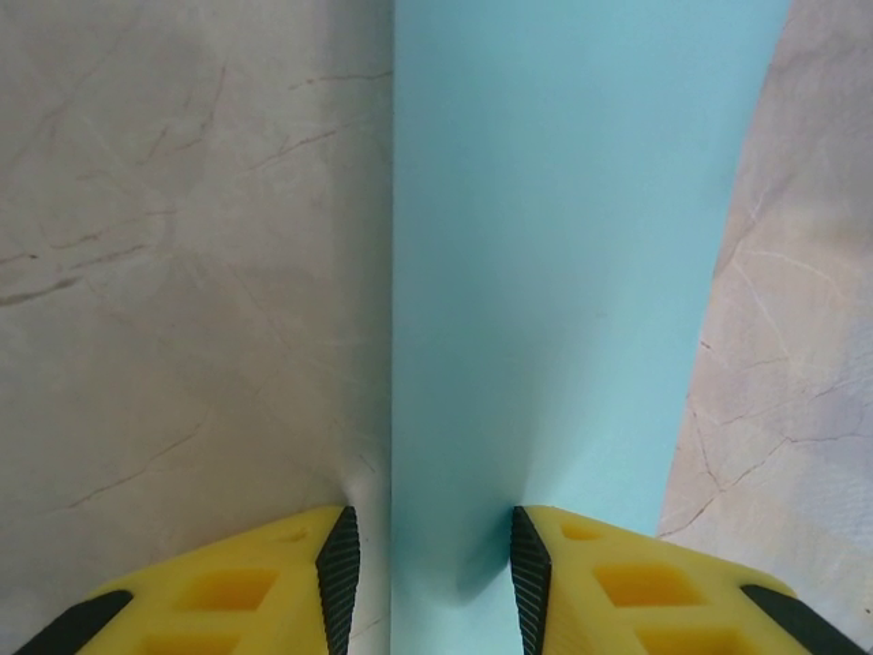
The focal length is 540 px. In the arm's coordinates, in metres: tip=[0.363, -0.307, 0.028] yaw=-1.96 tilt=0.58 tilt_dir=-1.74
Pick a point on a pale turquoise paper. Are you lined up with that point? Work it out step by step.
Pale turquoise paper: pixel (570, 130)
Spot straight below the gripper: (412, 510)
Gap right in the image ~ 0.030 m
Gap up in the image ~ 0.065 m
Image right, in the arm's axes = (cos(yaw), sin(yaw)) = (cos(-1.96), sin(-1.96)) = (-0.379, -0.925)
Image up, in the arm's axes = (-sin(yaw), cos(yaw)) = (0.925, -0.379)
Move = gap right * image right + gap up * image up = 0.030 * (-0.379, -0.925) + 0.065 * (0.925, -0.379) = (0.049, -0.052) m
Target = tip + move = (0.363, -0.307) + (0.049, -0.052) = (0.412, -0.359) m
Distance to move = sqrt(0.049**2 + (-0.052)**2) = 0.071 m
Lined up (within 0.02 m)? 0.071 >= 0.02, so no
